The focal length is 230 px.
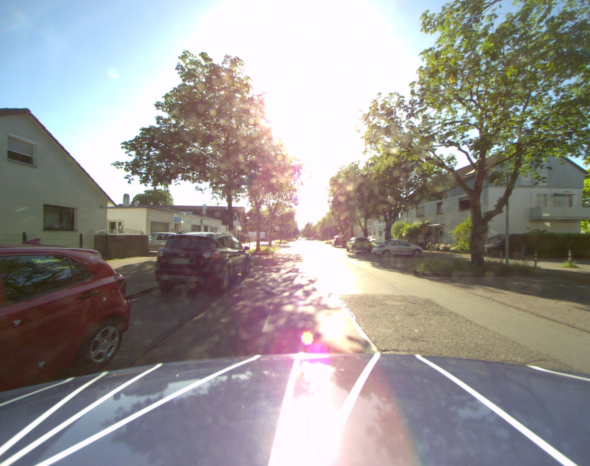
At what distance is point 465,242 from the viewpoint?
66.8 ft

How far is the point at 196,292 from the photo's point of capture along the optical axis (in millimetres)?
6988

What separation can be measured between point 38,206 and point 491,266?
2051 centimetres

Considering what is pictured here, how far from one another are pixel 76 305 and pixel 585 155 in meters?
15.0

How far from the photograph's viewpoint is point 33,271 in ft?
7.45

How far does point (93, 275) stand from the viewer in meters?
2.86

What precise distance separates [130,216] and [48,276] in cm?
1897

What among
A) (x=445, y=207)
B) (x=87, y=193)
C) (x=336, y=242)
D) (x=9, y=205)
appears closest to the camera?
(x=9, y=205)

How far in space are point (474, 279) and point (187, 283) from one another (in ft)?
34.4

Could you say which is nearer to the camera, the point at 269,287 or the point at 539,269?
the point at 269,287

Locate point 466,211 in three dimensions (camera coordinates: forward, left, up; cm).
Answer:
(2293, -1715, 211)

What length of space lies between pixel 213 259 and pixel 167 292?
1.71 meters

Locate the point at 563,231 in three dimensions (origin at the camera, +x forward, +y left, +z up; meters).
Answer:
(20.44, -24.20, 0.17)

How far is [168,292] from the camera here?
6.48 metres

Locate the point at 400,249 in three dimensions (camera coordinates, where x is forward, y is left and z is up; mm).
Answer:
(17602, -8088, -1284)

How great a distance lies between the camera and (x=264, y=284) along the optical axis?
26.7ft

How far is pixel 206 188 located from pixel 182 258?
35.3 feet

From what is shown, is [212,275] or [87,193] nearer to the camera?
[212,275]

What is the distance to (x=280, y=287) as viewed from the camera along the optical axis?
25.0 feet

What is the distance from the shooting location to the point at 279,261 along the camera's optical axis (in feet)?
49.2

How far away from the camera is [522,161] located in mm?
10017

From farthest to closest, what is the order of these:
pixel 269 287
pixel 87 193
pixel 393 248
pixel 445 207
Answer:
pixel 445 207 → pixel 393 248 → pixel 87 193 → pixel 269 287
